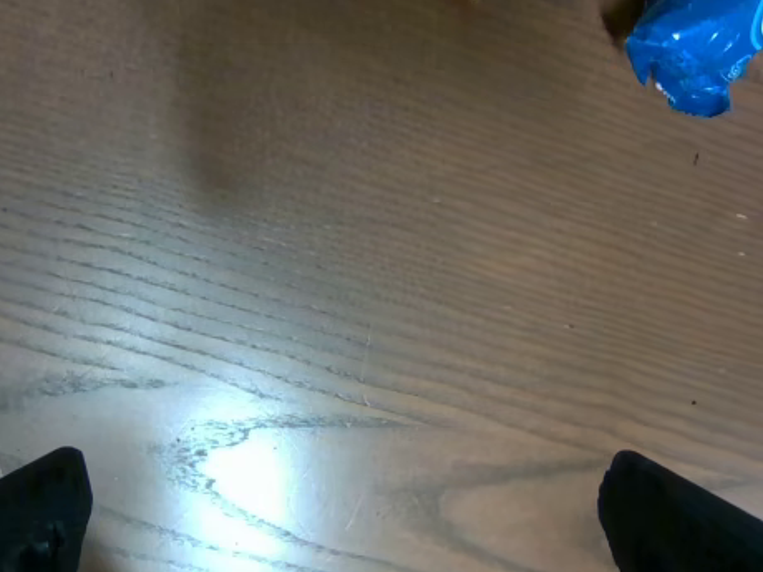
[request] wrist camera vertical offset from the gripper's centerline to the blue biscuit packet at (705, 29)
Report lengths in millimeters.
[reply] Up: 72 mm
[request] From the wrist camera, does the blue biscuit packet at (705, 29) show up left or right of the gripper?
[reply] Right
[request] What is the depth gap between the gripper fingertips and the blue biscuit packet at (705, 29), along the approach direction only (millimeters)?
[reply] ~133 mm
